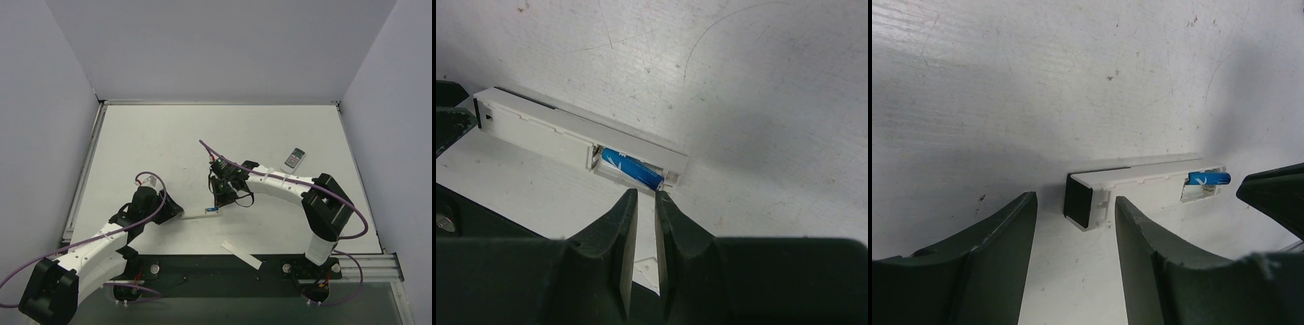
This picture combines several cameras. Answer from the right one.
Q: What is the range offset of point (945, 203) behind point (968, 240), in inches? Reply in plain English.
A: 1.8 inches farther.
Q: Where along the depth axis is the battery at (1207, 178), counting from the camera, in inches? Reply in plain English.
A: The depth is 8.6 inches.
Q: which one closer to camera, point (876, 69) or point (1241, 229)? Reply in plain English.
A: Pretty sure it's point (876, 69).
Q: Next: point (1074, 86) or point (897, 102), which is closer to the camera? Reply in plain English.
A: The nearer one is point (897, 102).
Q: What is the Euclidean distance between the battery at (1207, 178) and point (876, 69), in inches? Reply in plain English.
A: The distance is about 8.3 inches.
